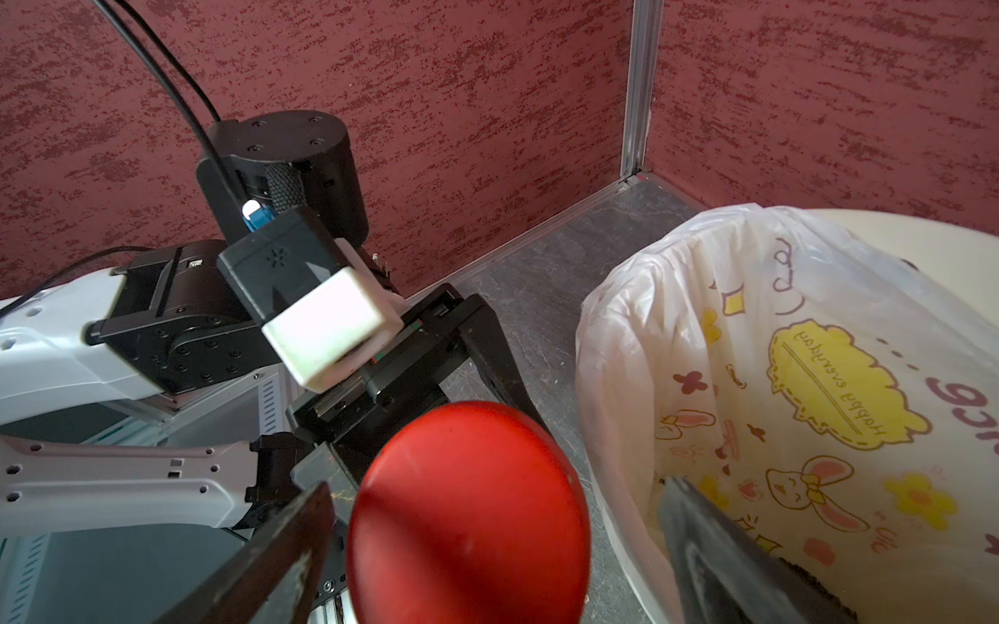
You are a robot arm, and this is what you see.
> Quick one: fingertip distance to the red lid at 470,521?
About 0.009 meters
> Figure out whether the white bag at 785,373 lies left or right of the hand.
Right
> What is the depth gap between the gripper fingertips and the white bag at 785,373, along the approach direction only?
About 0.158 meters
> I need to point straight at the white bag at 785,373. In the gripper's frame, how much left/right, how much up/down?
Right 0.224 meters / down 0.076 meters
